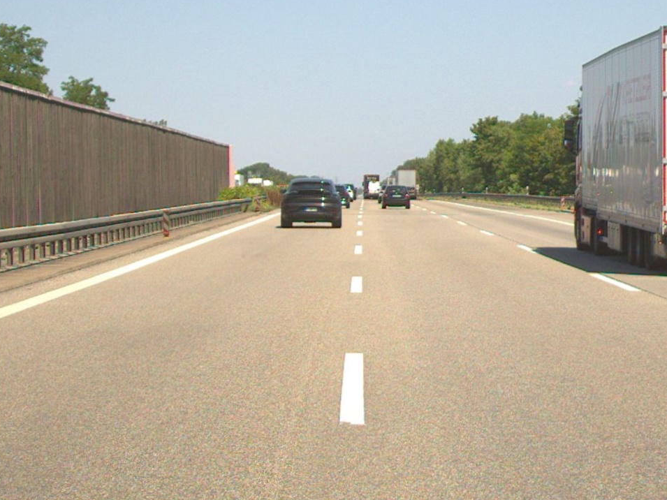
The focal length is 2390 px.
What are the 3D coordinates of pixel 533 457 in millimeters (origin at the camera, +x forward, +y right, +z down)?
(12882, 1078, 1113)

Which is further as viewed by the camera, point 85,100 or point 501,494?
point 85,100

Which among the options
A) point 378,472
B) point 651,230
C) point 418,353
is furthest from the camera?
point 651,230

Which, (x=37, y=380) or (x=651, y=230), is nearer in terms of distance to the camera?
(x=37, y=380)

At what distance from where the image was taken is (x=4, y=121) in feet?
144

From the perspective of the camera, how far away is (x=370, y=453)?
13173 millimetres

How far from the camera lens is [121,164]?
208ft

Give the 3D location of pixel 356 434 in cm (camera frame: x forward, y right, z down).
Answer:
(1406, 13, 107)

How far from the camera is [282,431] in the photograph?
46.6 ft

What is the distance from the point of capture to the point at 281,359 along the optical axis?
19819mm

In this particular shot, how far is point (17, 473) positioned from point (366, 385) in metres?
5.26

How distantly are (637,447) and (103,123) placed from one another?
46961 mm

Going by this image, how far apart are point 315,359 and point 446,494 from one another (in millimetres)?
8510

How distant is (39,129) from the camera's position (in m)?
48.2

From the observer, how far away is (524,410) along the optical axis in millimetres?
15409

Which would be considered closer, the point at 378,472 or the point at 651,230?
the point at 378,472

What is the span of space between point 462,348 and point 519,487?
9.28 metres

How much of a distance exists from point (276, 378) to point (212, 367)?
1.07 meters

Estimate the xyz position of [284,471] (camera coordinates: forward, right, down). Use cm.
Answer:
(1237, -25, 113)

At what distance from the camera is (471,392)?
657 inches

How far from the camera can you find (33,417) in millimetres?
15096

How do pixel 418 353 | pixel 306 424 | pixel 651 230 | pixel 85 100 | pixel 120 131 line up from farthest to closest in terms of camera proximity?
pixel 120 131
pixel 85 100
pixel 651 230
pixel 418 353
pixel 306 424

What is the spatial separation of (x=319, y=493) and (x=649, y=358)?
29.0ft
